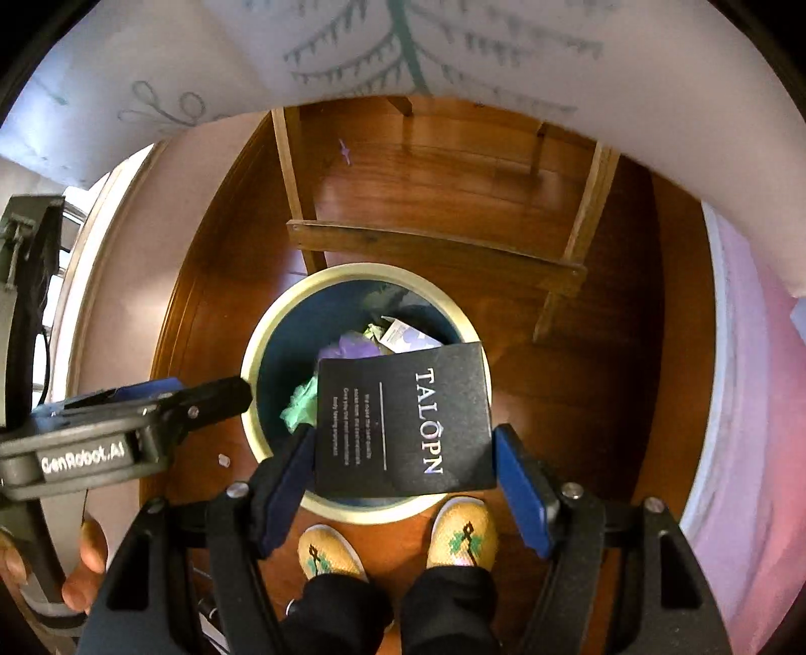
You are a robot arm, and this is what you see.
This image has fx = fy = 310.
How wide must the gripper open to fit around the black box seen at 401,423? 7.1 centimetres wide.
What's the depth of the black box seen at 401,423 in this frame? Roughly 12.2 centimetres from the viewpoint.
